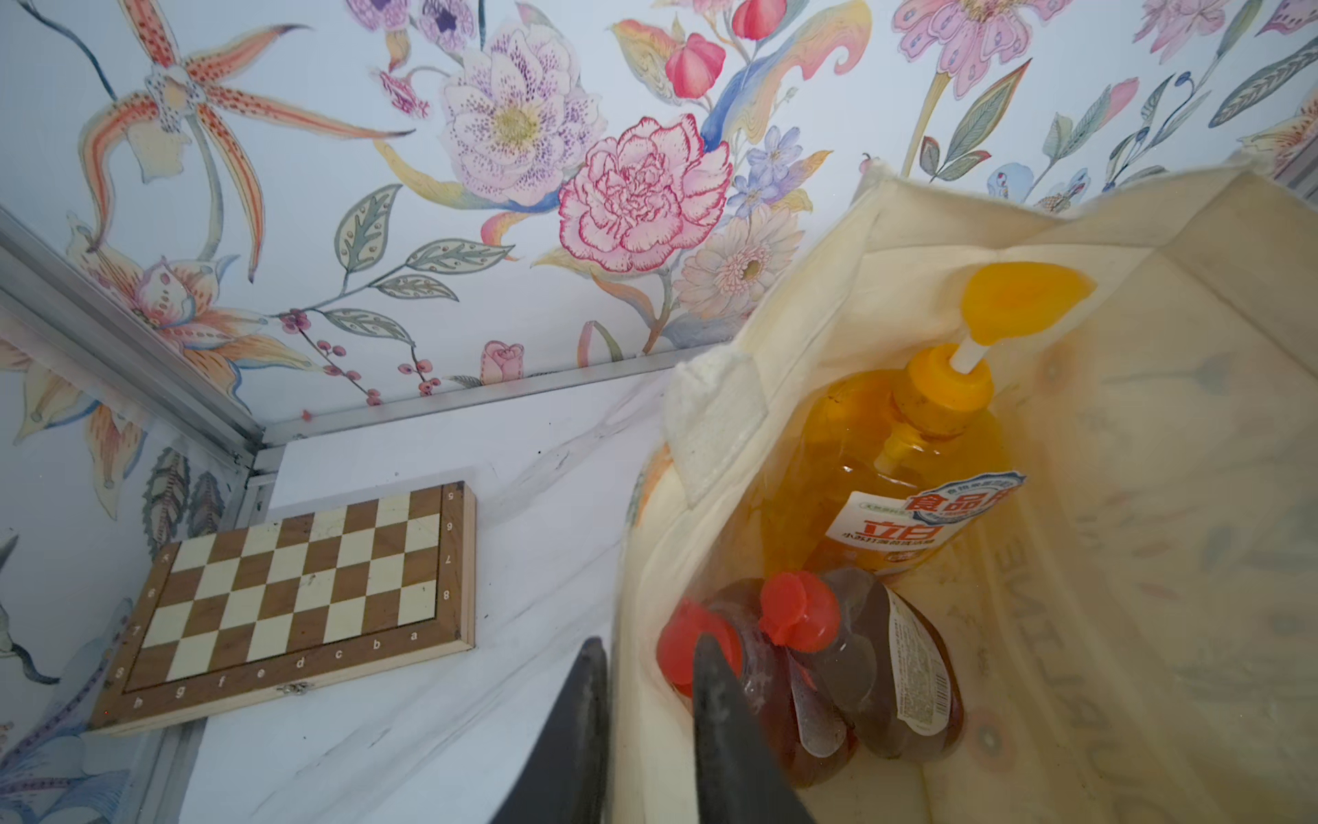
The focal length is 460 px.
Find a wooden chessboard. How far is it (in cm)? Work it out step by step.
Location: (304, 602)
Edges: (261, 524), (300, 693)
Span in pixels = √((300 − 261)² + (693 − 524)²) = 173 px
Actual span ≈ 13.2 cm
Depth = focal length × actual span ÷ span in pixels = 460 × 13.2 ÷ 173 = 35.1 cm
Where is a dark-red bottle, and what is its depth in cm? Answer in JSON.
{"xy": [762, 665], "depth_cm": 20.7}
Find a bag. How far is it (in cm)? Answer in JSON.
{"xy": [1119, 602], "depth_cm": 19.9}
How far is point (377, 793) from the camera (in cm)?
30.3
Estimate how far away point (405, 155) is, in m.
0.33
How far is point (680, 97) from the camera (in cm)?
34.5
